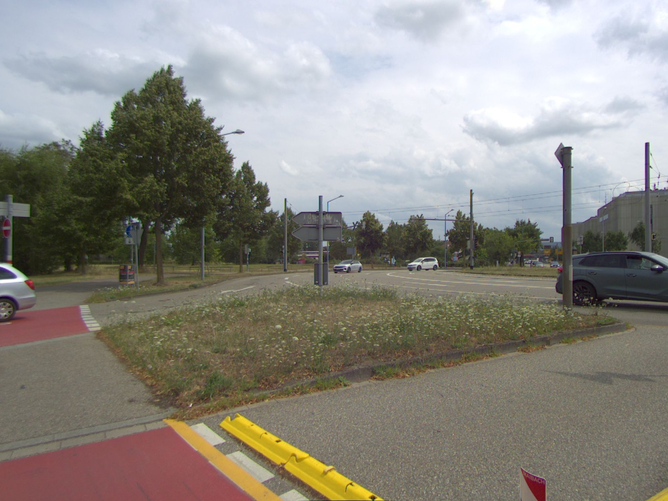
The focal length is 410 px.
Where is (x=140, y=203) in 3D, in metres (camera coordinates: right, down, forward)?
(-9.81, -2.31, 21.32)

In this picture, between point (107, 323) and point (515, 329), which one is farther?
point (107, 323)

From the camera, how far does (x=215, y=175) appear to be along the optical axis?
24.7m

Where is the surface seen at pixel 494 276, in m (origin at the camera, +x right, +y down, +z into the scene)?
(9.61, 1.50, 24.12)

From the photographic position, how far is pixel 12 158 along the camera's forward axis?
32.9 metres

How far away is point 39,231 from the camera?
3416 centimetres

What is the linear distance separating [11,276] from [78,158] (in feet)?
43.9

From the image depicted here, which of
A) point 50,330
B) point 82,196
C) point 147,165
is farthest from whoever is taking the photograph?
point 147,165

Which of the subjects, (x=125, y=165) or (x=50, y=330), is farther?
(x=125, y=165)

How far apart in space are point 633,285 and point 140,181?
20.0m

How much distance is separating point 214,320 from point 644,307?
36.7ft

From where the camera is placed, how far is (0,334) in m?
8.23

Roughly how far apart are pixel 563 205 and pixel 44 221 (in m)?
34.9

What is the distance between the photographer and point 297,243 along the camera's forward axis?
219 ft

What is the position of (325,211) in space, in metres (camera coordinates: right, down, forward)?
(-0.29, -1.32, 14.49)

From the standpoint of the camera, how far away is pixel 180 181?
70.1 feet

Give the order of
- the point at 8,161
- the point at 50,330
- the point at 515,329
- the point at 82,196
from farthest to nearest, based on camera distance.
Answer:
1. the point at 8,161
2. the point at 82,196
3. the point at 50,330
4. the point at 515,329

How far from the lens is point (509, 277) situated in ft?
76.6

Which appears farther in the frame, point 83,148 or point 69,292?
point 83,148

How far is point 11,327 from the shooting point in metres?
9.08

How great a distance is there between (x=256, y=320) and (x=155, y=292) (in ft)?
38.2

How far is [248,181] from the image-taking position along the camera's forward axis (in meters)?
43.3

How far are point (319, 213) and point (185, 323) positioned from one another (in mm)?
6959
